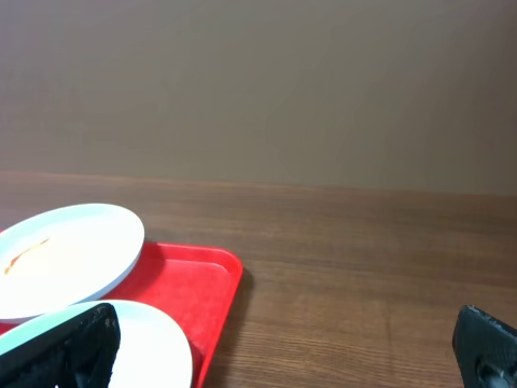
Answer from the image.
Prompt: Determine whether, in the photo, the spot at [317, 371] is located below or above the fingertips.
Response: below

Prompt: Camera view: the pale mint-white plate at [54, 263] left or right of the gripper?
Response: left

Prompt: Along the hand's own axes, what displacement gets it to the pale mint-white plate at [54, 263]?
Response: 10.5 inches left / 6.6 inches down / 10.0 inches forward

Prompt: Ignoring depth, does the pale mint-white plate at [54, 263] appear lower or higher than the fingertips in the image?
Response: higher

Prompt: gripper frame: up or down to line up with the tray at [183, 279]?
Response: down

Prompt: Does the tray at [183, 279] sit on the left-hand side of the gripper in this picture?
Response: yes

